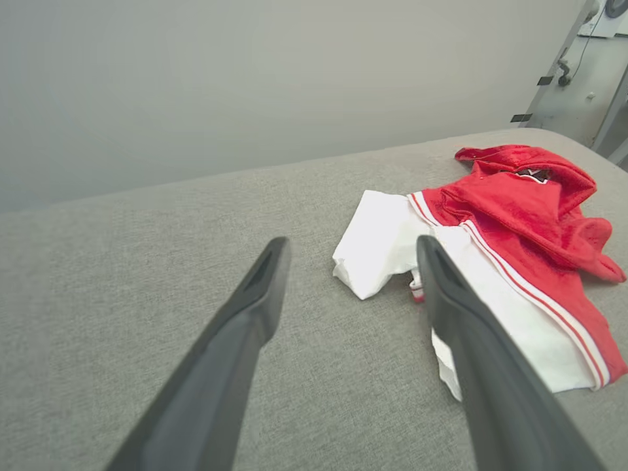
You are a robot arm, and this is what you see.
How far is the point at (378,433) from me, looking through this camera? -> 19.3 centimetres
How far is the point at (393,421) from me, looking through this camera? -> 19.7 centimetres
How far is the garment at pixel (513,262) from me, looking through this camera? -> 26.2 centimetres
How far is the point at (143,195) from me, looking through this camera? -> 33.8 centimetres
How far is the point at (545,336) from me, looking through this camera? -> 22.8 centimetres
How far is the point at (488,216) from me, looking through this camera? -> 28.7 centimetres
